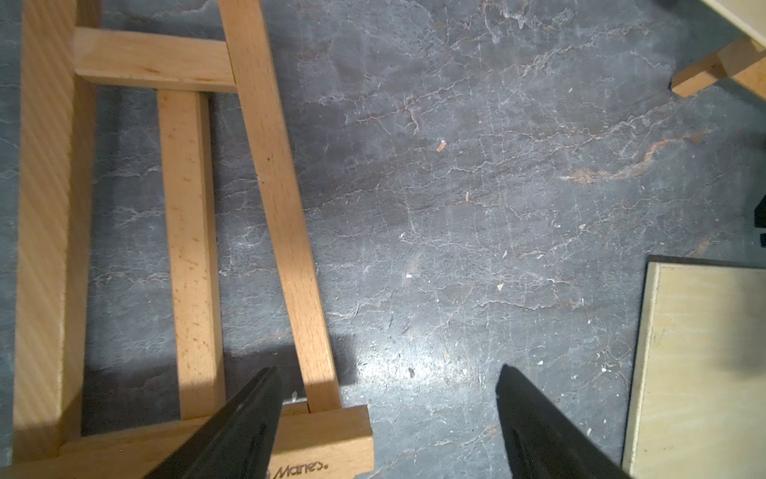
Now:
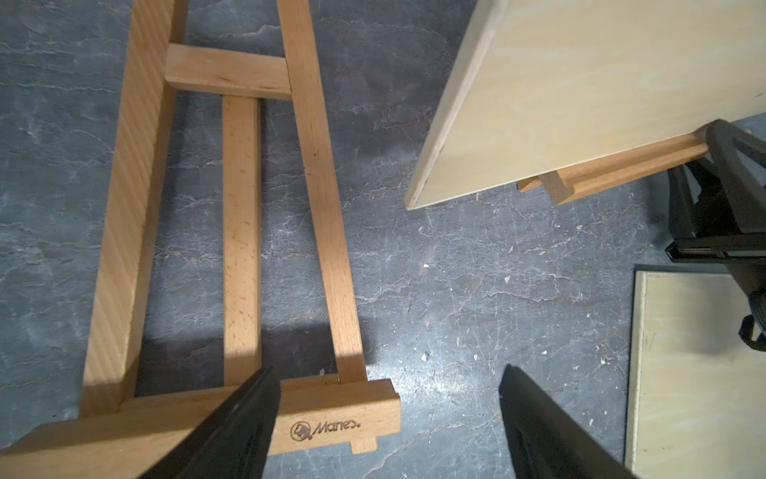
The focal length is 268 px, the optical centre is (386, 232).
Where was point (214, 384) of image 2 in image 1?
[173, 415]
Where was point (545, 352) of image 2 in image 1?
[541, 362]
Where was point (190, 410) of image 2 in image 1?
[139, 453]
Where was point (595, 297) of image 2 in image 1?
[597, 302]
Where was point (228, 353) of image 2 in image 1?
[182, 385]
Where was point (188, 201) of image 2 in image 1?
[129, 214]
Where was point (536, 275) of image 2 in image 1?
[533, 280]
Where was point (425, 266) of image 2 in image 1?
[408, 276]
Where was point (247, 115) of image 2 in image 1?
[189, 113]
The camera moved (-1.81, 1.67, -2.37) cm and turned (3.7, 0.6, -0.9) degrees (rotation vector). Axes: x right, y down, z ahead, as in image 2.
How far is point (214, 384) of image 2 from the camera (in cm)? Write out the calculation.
Same point in image 1: (173, 415)
Lens distortion: small, but non-square pixels can throw off triangulation
Depth by eye: about 17.7 cm
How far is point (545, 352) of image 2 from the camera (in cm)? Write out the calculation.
Same point in image 1: (541, 362)
Lens distortion: small, but non-square pixels can throw off triangulation
Depth by eye: about 24.1 cm
